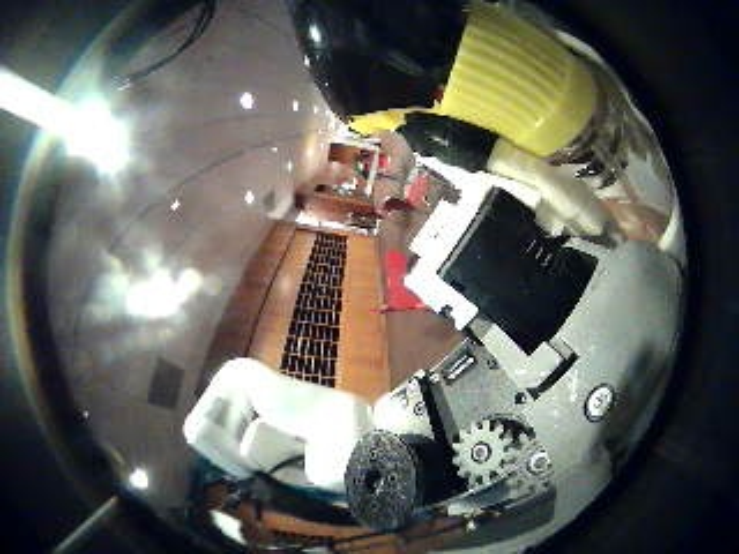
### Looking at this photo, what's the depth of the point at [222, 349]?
Somewhere near 7.0 feet.

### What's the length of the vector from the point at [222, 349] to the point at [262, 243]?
~7.9 feet

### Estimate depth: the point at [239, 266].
Maybe 9.5 feet.

